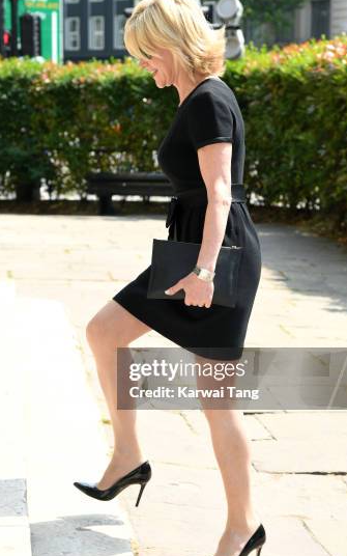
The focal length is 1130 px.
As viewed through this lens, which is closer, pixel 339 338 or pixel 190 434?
pixel 190 434

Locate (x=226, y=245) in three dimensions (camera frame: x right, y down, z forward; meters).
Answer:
(0.16, -0.10, 3.51)

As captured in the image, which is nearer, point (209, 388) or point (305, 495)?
point (209, 388)

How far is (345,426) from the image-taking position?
211 inches

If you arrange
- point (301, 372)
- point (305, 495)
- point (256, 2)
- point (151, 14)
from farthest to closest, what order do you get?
point (256, 2) → point (301, 372) → point (305, 495) → point (151, 14)

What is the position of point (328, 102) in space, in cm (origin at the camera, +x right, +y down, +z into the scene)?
(171, -193, 1239)

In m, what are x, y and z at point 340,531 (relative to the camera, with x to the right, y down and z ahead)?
(0.60, 0.91, 4.07)

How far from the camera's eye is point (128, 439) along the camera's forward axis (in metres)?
4.00

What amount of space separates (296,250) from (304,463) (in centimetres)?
700

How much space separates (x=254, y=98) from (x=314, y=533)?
11409 millimetres

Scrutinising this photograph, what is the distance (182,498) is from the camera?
437 centimetres

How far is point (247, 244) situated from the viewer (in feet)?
11.7

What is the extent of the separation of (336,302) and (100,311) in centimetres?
500

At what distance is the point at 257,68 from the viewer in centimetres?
1496

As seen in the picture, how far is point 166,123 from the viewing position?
16.4 metres

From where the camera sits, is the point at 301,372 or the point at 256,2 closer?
the point at 301,372

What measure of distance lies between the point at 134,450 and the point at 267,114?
36.3ft

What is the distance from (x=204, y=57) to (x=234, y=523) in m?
1.45

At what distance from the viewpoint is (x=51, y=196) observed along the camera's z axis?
17.7m

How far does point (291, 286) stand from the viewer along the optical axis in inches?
368

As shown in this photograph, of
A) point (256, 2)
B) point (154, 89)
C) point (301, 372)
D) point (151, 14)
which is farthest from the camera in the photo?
point (256, 2)

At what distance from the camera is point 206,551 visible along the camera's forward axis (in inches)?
152

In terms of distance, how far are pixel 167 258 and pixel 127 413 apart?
27.8 inches
